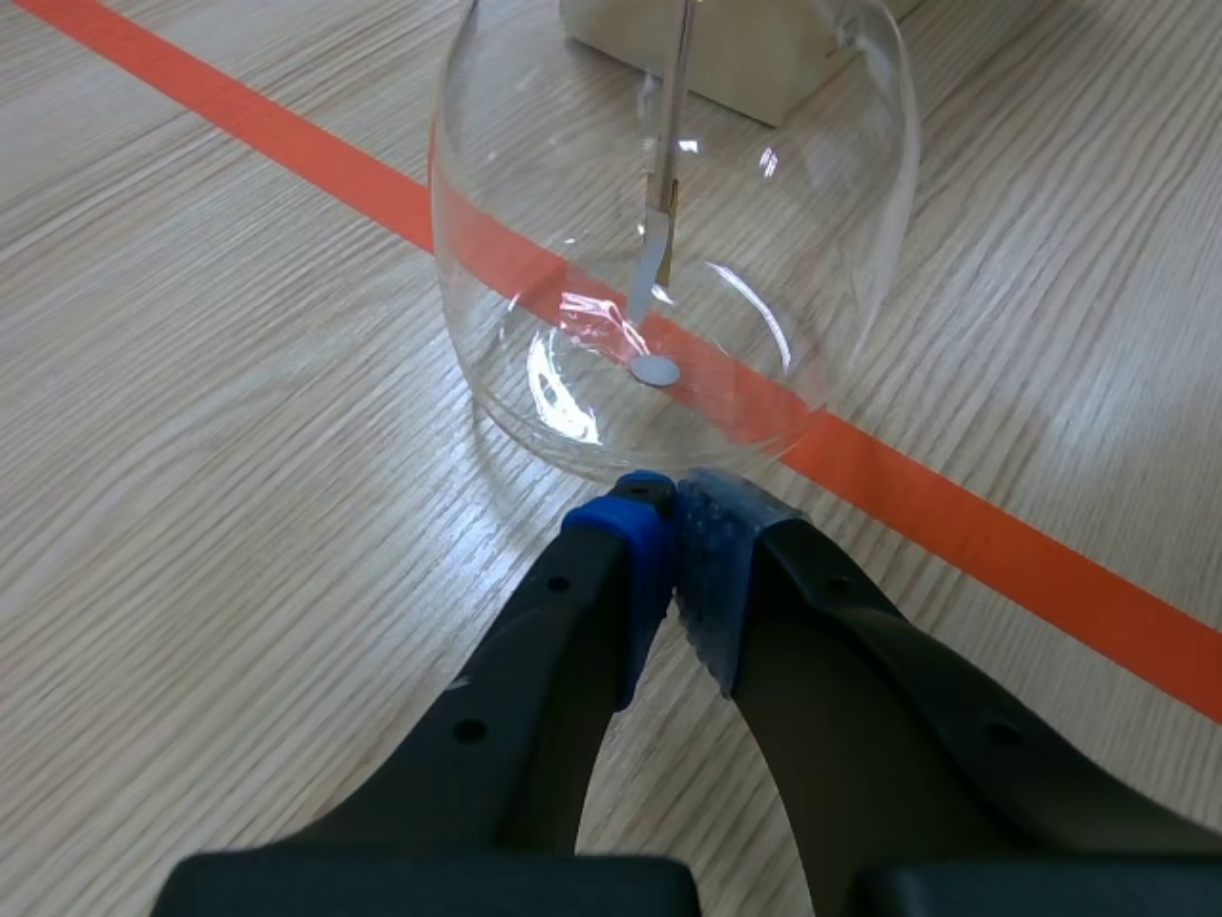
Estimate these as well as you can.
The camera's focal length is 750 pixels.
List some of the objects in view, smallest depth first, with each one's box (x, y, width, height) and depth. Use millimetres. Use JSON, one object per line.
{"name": "beige block", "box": [559, 0, 289, 126], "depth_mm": 236}
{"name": "clear plastic bowl", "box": [430, 0, 488, 480], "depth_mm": 236}

